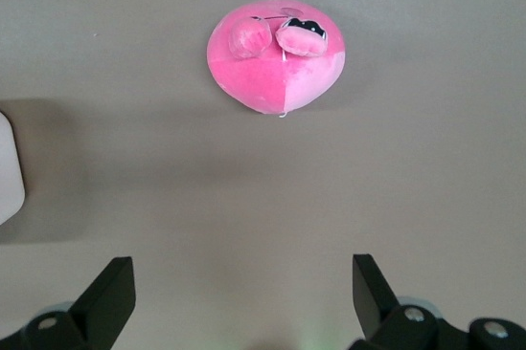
The width across the toy at (276, 52) works out to 16.3 cm.
The range from the camera to the toy at (276, 52) is 42.7 cm.
